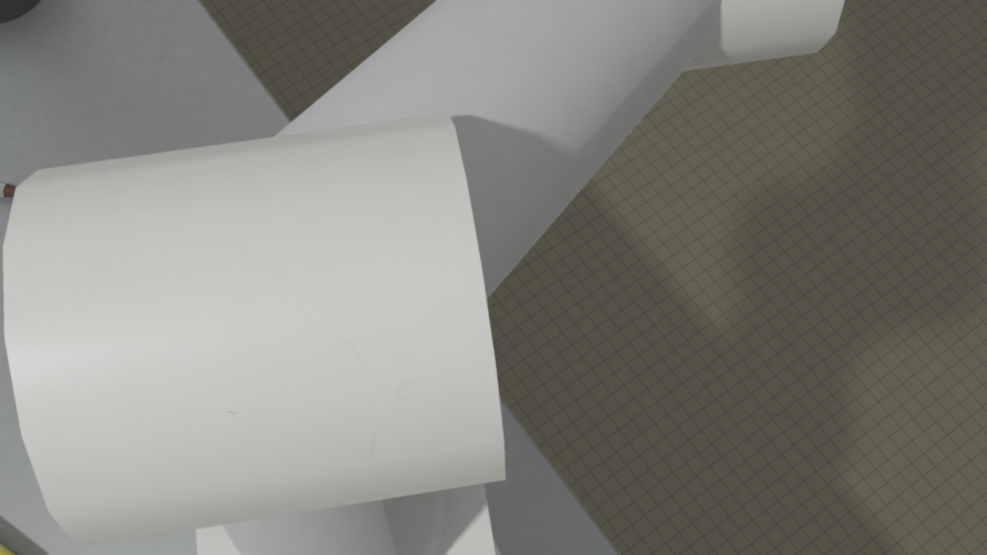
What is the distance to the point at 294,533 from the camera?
38.2cm

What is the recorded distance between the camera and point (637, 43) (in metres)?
0.418

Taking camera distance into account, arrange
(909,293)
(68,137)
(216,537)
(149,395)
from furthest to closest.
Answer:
(909,293), (68,137), (216,537), (149,395)

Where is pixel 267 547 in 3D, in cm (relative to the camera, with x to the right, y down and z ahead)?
(-7.3, 8.8, 40.0)

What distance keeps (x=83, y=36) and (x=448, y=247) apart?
62.3cm

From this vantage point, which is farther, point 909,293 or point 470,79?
point 909,293

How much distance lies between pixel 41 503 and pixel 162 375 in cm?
47.5

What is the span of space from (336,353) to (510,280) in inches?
48.94

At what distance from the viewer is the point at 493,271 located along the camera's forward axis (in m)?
0.369

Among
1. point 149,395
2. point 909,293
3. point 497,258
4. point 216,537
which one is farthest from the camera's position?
point 909,293

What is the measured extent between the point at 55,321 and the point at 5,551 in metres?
0.445

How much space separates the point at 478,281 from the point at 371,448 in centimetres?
5.1

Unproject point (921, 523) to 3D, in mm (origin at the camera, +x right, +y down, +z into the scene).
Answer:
(496, 286, 1431)

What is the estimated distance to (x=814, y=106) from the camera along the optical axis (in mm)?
1641

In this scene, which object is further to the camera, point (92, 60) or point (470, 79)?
point (92, 60)

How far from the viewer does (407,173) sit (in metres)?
0.314

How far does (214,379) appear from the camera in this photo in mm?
298

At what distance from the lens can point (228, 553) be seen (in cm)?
48.2

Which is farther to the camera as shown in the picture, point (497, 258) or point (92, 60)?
point (92, 60)

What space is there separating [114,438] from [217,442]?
0.025 meters

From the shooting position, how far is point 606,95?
1.328ft

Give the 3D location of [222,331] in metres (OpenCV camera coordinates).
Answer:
(-0.065, 0.013, 0.297)

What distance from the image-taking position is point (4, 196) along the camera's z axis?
790 mm
